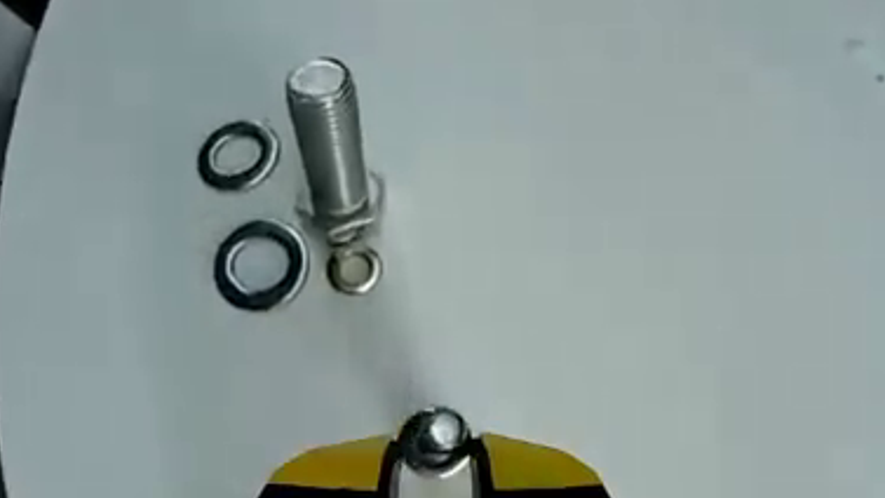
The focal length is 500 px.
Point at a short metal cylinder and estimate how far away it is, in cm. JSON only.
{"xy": [318, 90], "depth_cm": 12.6}
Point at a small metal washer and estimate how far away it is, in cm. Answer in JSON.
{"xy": [360, 252], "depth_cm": 17.7}
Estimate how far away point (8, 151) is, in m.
0.207
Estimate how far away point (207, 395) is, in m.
0.150
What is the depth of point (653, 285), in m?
0.171
